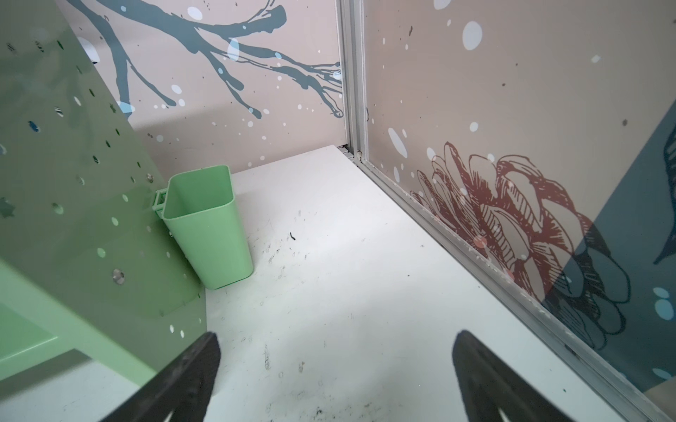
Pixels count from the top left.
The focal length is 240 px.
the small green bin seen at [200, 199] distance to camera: 28 centimetres.
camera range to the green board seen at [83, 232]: 12 centimetres.
